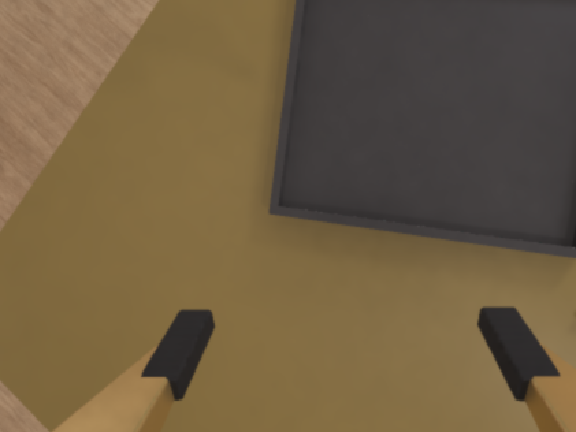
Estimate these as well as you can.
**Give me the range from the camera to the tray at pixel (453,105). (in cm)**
Approx. 26.5 centimeters

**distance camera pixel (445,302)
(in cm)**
Approx. 27.2 centimeters

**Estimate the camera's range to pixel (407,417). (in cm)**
Approx. 28.1 centimeters

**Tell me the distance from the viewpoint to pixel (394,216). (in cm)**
Approx. 27.8 centimeters

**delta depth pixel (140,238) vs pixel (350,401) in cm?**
Approx. 5.0 centimeters

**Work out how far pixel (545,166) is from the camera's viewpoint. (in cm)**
Approx. 24.8 centimeters

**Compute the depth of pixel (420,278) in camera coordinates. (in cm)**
Approx. 27.6 centimeters

